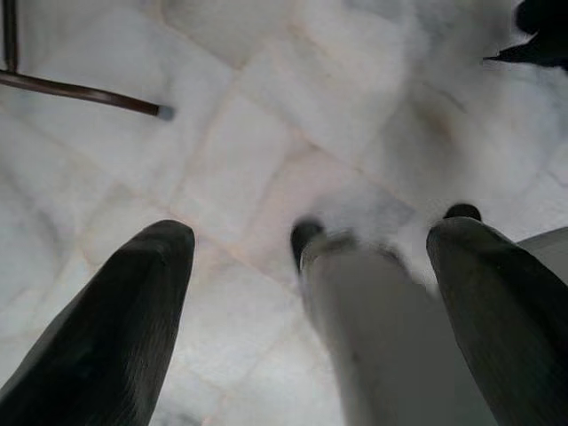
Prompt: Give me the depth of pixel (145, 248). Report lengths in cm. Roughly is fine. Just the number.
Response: 8

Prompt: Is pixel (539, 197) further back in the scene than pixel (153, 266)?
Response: yes

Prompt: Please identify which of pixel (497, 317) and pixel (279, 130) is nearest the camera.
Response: pixel (497, 317)

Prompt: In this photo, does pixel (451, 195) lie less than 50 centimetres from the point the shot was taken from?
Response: no

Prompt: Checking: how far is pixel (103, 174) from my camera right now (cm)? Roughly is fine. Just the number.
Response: 63

